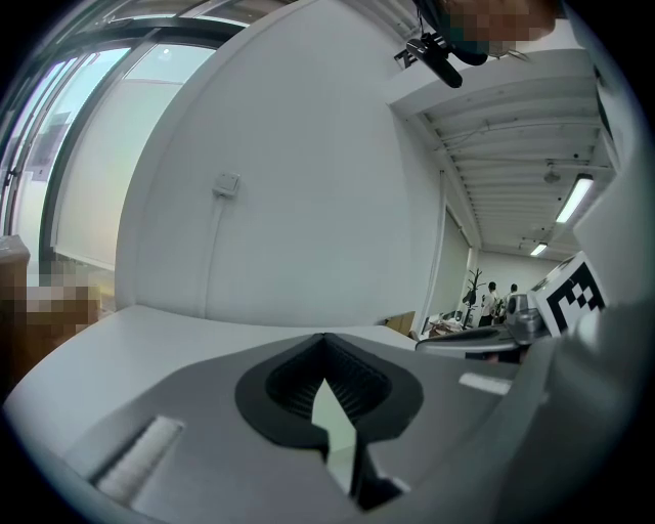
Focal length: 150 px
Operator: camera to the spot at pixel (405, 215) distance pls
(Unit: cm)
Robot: Roughly 108.2 cm from the viewpoint.
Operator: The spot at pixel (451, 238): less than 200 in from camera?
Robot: Yes
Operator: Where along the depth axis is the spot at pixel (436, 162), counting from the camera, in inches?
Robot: Its depth is about 57.0 in.
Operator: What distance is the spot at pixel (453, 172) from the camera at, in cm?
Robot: Somewhere near 154.6 cm.
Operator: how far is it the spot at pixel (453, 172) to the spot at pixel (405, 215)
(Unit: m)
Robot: Looks like 1.455 m.
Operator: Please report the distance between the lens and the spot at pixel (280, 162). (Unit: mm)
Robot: It's 574 mm away.
